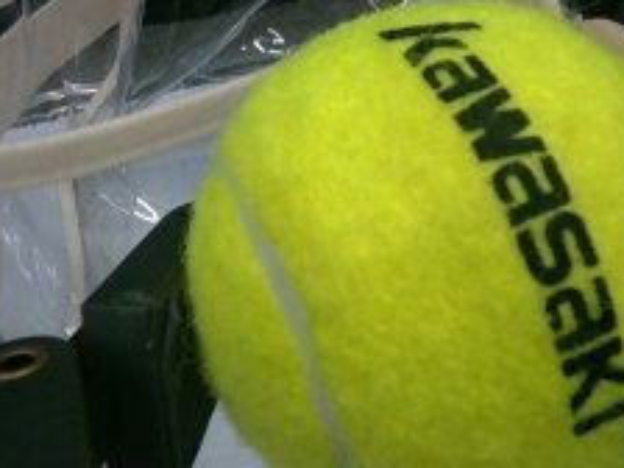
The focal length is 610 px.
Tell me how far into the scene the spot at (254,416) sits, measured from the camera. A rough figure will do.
7 cm
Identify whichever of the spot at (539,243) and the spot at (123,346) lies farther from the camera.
the spot at (123,346)
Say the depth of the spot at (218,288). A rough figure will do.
6 cm
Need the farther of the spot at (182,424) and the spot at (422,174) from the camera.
the spot at (182,424)
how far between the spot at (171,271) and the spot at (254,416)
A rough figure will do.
2 cm
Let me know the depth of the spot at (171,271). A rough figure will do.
8 cm
